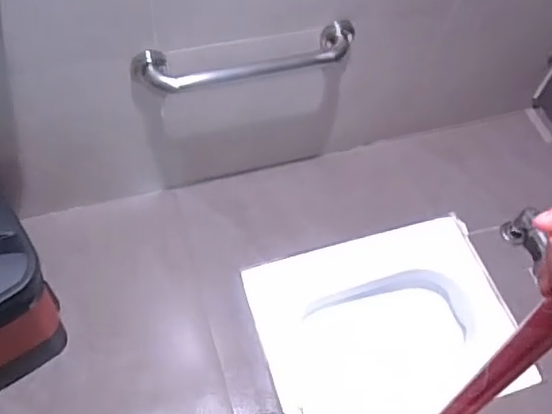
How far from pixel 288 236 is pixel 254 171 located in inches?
7.08

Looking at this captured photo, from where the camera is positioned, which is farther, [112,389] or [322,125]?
[322,125]

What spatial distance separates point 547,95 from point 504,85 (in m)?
0.125

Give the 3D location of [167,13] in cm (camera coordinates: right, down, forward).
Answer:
(-21.9, -39.0, 118.8)

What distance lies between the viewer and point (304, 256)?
4.351 feet

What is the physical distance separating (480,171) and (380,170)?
0.923 ft

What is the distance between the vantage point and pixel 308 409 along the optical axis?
1179 millimetres

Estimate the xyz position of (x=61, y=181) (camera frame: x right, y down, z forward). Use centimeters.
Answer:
(-45.2, -5.3, 124.0)

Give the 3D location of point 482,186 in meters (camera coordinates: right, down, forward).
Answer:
(0.549, -0.053, 1.599)

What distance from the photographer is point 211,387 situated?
3.934ft

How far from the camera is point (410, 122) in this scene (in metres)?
1.537

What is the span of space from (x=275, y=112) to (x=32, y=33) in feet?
1.752

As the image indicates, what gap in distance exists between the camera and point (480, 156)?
159.0 cm

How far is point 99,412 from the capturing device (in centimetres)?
114.6

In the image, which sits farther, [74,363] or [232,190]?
[232,190]

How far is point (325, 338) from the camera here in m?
1.256

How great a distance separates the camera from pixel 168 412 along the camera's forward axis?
3.812 feet

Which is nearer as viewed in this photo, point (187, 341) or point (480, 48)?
point (187, 341)

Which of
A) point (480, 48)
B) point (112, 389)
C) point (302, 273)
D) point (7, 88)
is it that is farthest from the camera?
point (480, 48)

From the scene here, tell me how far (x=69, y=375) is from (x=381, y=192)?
864 mm

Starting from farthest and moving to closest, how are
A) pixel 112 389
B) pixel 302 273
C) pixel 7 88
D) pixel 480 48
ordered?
pixel 480 48, pixel 302 273, pixel 112 389, pixel 7 88

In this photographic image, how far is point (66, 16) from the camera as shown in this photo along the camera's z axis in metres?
1.102

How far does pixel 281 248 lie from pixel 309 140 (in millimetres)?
270
